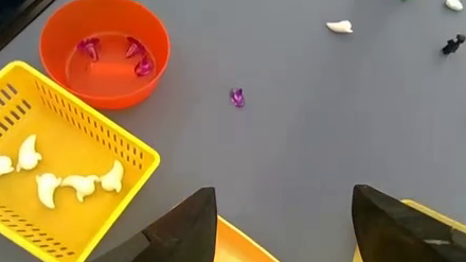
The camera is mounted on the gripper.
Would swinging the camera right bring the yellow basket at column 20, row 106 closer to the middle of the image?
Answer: no
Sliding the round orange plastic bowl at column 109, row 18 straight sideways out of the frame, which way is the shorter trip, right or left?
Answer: left
